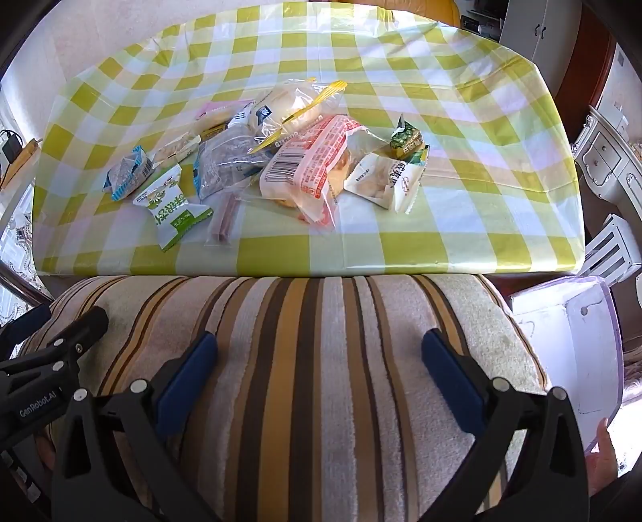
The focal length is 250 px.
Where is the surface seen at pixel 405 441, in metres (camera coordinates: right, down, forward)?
(0.032, 0.066, 0.072)

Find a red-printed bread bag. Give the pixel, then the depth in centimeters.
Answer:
(309,168), 16.5 centimeters

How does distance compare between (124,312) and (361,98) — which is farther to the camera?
(361,98)

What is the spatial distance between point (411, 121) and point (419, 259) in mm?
230

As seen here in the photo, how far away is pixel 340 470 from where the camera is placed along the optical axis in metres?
0.065

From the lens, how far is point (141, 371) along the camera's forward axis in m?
0.093

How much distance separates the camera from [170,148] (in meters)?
0.233

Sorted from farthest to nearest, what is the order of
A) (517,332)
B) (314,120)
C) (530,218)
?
(530,218)
(314,120)
(517,332)

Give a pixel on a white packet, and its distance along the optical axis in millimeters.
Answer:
(381, 181), 199 millimeters

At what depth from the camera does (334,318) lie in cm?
12.4

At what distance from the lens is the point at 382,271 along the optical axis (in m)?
0.186

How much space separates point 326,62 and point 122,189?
446 millimetres

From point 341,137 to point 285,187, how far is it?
0.061m

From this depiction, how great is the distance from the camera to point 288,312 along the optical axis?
128mm

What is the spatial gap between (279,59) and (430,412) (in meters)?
0.599

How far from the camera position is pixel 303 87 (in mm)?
173

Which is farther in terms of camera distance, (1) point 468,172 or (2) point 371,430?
(1) point 468,172

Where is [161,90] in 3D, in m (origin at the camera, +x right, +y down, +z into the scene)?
(-0.340, -0.371, 0.346)

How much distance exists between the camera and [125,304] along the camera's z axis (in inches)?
4.96
